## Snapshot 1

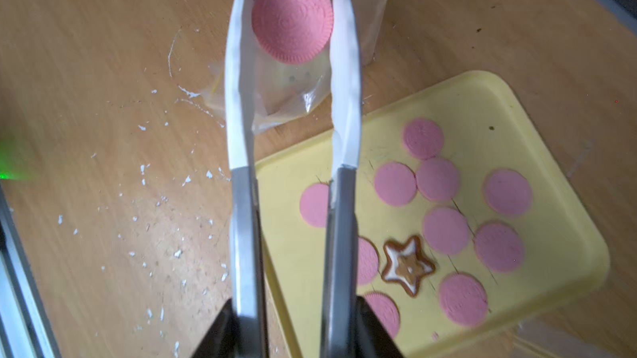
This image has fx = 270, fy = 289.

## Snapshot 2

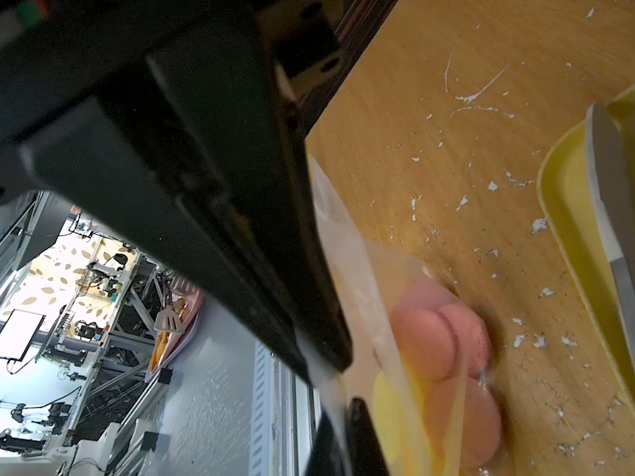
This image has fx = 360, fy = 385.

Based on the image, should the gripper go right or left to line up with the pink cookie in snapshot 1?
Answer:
right
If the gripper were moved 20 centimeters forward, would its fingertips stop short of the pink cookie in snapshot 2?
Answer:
No.
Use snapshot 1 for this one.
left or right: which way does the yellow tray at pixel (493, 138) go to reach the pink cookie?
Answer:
left
